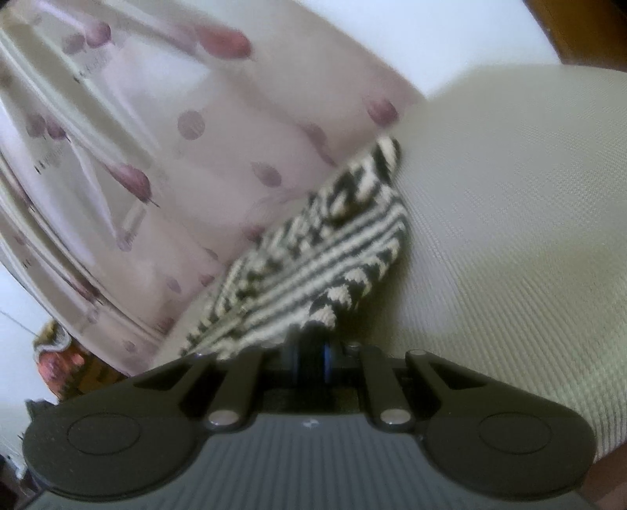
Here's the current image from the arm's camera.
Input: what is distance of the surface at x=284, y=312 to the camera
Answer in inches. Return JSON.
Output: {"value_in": 11.9}
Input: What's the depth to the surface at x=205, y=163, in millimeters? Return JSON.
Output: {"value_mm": 657}
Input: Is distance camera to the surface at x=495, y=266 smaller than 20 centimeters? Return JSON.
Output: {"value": true}
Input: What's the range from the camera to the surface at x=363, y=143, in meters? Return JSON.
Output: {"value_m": 0.585}
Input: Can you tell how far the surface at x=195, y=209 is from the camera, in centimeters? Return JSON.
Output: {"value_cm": 70.5}
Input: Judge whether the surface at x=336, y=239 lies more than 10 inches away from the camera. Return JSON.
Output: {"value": true}
